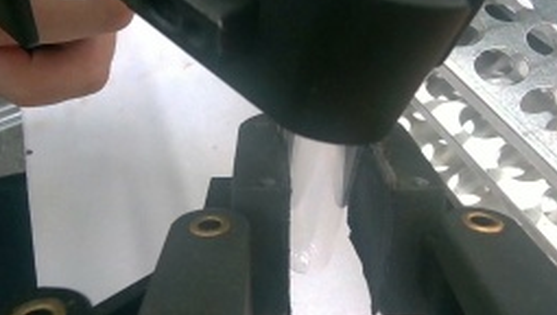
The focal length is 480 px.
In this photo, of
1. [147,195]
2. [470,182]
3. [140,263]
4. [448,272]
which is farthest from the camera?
[147,195]

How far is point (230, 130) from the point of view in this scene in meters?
0.263

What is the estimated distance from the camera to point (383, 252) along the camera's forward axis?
0.082 m

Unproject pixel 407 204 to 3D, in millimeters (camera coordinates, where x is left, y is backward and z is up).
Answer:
(-21, -78, -8)

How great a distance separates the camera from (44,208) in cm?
24.7

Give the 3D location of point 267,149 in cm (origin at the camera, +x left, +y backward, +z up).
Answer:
(0.2, -9.0, 0.1)

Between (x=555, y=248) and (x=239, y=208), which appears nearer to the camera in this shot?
(x=239, y=208)

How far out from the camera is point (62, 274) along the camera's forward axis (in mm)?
224

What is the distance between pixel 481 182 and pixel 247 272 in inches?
5.72

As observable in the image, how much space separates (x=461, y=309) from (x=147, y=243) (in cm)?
18.7

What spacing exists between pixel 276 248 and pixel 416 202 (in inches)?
0.97

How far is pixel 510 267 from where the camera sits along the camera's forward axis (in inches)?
2.49

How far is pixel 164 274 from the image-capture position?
0.063 metres

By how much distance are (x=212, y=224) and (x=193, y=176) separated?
0.174 meters

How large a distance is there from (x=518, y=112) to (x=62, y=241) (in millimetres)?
210

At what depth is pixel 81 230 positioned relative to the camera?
0.237 m

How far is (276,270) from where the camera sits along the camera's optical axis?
0.083 meters

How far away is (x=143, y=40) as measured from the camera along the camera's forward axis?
31.6 cm

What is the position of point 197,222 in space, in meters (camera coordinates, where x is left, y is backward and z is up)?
(0.013, -0.076, -0.010)

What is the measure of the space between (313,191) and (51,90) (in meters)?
0.088

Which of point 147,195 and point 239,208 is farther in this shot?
point 147,195

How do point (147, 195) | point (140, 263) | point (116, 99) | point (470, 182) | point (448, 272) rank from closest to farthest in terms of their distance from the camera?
1. point (448, 272)
2. point (470, 182)
3. point (140, 263)
4. point (147, 195)
5. point (116, 99)
